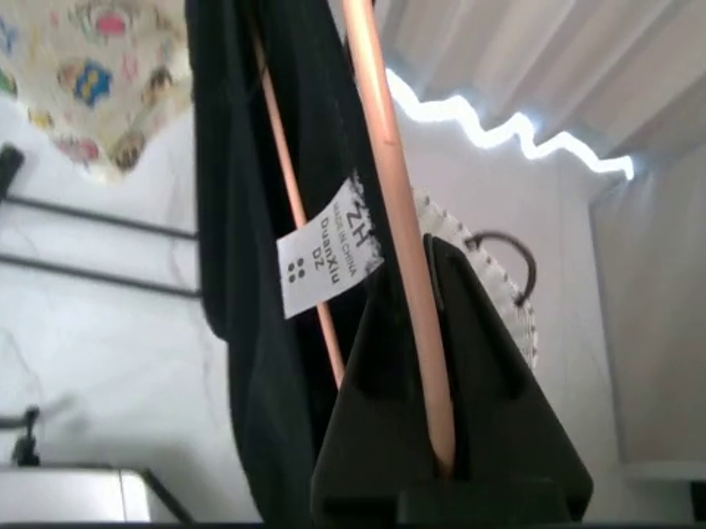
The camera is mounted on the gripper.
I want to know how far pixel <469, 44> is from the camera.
1309 mm
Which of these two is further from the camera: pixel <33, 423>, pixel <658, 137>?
pixel <658, 137>
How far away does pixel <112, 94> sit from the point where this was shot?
522 mm
